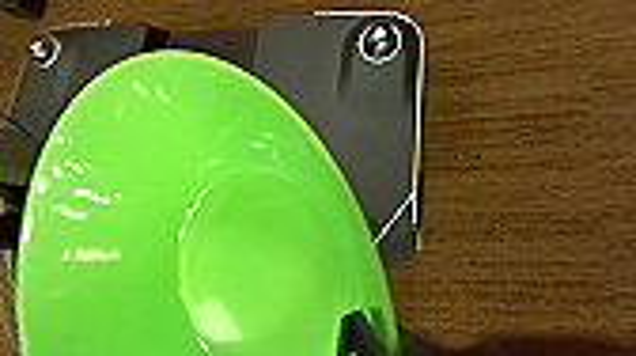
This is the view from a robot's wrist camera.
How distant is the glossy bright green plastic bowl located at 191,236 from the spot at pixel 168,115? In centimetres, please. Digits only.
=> 6
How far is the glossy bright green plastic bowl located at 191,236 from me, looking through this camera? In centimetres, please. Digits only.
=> 18
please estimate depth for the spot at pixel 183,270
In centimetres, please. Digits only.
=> 18
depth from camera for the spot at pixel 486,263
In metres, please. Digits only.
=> 0.64
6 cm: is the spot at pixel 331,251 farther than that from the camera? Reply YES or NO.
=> YES
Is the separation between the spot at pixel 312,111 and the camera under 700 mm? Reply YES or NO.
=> YES
